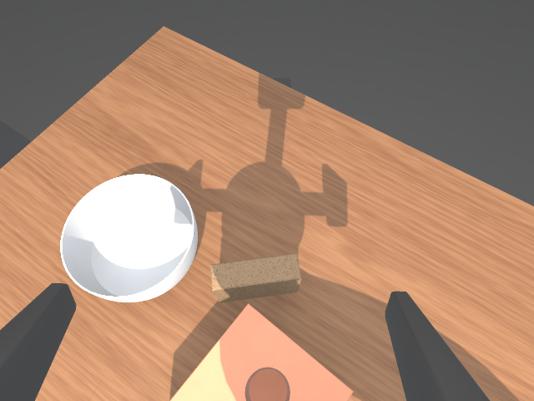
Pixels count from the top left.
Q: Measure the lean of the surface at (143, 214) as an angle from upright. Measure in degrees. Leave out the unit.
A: 90
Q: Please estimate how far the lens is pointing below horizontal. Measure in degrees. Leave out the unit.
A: 64
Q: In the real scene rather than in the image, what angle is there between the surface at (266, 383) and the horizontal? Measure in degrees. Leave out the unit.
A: 0
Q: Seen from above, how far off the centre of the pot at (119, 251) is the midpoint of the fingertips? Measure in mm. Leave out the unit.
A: 123
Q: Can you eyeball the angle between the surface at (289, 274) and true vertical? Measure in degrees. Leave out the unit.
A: 89
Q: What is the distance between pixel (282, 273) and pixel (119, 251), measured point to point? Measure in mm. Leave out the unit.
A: 145
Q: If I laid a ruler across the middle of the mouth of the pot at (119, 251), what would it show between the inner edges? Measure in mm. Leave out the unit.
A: 98
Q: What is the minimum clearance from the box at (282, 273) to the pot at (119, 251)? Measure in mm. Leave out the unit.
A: 20
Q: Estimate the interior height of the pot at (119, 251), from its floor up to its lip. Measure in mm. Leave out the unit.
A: 37
